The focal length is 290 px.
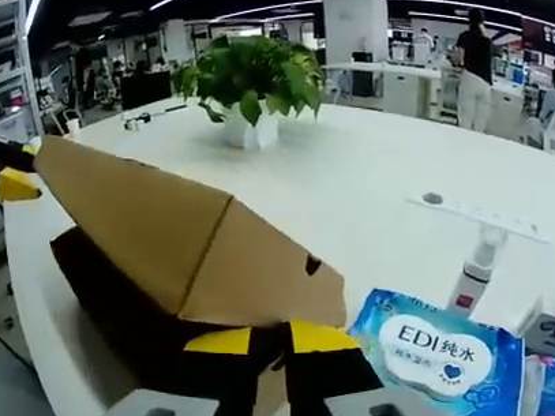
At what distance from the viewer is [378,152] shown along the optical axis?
656 mm

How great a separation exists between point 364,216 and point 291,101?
1.149ft

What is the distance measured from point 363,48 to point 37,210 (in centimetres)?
560.1

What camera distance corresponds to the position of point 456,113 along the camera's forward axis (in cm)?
234.8

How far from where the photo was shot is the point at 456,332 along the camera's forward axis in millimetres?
205

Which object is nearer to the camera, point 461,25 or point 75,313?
point 75,313

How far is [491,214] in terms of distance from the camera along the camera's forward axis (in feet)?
1.324

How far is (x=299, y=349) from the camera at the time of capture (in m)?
0.087

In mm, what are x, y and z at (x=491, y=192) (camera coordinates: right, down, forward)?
(433, -25, 463)

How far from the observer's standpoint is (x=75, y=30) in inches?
166.59

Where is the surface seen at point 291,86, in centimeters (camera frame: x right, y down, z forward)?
(3.2, -27.4, 60.9)

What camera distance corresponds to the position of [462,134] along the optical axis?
0.763 meters

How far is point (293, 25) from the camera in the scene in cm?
541.2

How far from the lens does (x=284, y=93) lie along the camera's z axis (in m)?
0.612

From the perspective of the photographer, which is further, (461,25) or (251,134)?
(461,25)

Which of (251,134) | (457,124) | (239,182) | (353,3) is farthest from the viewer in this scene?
(353,3)

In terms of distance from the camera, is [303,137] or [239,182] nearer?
[239,182]

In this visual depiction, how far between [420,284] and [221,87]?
54.3cm

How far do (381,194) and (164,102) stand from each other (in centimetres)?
147.9

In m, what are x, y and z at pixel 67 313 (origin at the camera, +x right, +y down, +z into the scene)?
(-0.269, 0.140, 0.280)

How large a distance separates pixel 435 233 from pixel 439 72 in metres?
2.909

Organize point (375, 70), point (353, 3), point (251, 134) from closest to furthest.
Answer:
1. point (251, 134)
2. point (375, 70)
3. point (353, 3)

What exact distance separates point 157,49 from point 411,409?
714.5 cm
